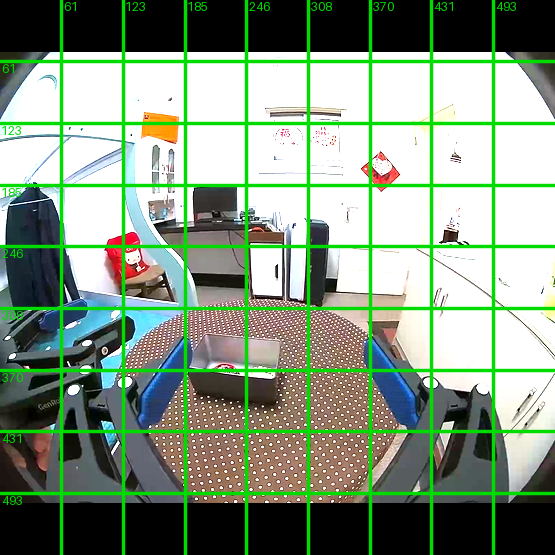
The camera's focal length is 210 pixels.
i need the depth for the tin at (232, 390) 0.30 meters.
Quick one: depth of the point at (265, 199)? 2.19 meters.
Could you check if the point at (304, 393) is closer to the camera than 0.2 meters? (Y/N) N.
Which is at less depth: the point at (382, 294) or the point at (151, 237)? The point at (151, 237).
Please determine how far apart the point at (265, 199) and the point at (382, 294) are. 1.72 meters.
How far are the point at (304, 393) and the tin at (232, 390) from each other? 0.12 meters.
